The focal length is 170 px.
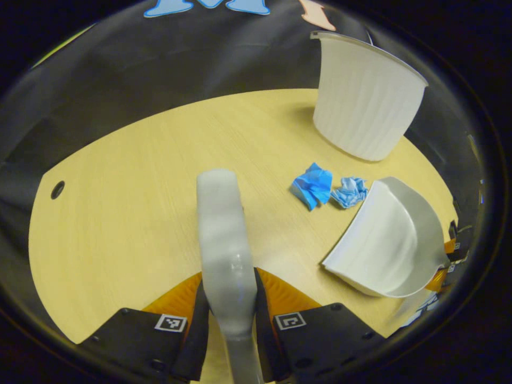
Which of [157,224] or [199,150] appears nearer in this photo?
[157,224]

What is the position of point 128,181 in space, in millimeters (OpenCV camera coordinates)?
(-213, -21, 228)

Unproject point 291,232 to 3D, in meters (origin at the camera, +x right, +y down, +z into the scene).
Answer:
(0.047, 0.057, 0.209)

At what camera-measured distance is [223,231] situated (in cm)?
11.3

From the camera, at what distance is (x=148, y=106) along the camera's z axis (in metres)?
0.324

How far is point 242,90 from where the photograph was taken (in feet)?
1.450

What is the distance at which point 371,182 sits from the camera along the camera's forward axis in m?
0.278

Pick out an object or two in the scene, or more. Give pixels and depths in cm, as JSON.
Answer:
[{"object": "wooden table", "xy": [127, 224], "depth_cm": 18.6}, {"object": "broom", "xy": [223, 234], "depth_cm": 11.1}]

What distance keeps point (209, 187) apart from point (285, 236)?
0.412 ft

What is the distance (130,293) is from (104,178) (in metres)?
0.240

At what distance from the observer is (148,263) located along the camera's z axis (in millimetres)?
161

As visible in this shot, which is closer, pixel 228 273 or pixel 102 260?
pixel 228 273

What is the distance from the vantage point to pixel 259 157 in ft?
0.925

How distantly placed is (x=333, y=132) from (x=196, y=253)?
0.342m

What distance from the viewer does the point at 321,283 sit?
0.562ft

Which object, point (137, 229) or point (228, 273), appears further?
point (137, 229)

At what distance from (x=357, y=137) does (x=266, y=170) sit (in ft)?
0.648

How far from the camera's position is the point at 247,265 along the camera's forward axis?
4.11 inches
